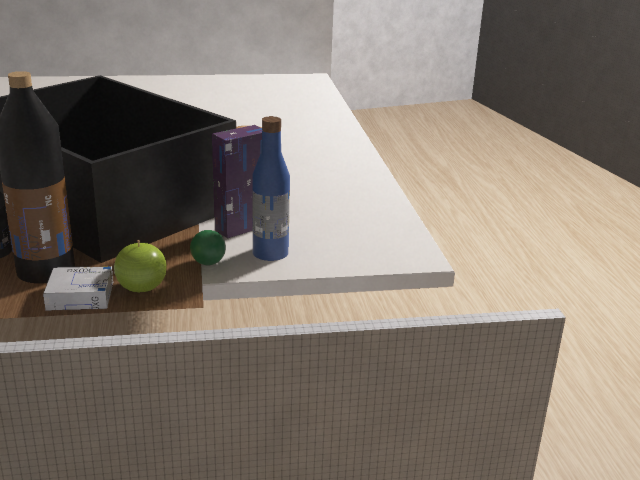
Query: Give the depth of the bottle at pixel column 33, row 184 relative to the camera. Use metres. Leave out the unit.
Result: 1.15
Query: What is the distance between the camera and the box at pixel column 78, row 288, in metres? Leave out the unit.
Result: 1.15
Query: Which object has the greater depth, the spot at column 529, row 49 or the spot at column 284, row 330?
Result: spot at column 529, row 49
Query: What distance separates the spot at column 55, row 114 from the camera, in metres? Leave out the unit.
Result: 1.58
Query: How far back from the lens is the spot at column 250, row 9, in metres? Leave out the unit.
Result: 2.24
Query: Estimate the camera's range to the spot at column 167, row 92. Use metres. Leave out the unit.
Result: 2.13
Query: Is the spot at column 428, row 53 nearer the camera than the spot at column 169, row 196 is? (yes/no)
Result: no
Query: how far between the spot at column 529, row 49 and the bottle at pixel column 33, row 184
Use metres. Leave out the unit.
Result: 3.43
